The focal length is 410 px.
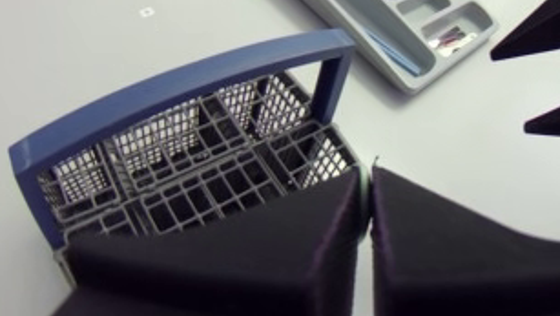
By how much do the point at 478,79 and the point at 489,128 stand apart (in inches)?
3.71

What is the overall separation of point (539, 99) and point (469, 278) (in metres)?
0.664

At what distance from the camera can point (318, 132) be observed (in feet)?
1.032

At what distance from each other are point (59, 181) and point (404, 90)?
39.7 centimetres

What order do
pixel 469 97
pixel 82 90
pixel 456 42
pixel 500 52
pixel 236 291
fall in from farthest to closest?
pixel 456 42 > pixel 469 97 > pixel 82 90 > pixel 500 52 > pixel 236 291

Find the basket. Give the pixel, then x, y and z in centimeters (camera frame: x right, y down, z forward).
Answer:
(170,154), at (-7.8, 0.0, 28.7)

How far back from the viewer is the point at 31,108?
402mm

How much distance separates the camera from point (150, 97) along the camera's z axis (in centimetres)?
18.5

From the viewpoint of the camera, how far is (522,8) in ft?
2.328

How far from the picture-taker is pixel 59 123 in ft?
0.566

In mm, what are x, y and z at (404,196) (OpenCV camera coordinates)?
(24, 8, 78)

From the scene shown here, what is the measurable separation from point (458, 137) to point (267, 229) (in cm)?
48.7

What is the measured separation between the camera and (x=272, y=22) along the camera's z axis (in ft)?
1.768

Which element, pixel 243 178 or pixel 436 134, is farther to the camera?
pixel 436 134

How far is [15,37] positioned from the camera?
44.0 centimetres

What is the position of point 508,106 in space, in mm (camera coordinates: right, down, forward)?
(335, -67, 543)

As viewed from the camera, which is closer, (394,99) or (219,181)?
(219,181)

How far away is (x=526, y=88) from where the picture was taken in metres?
0.573
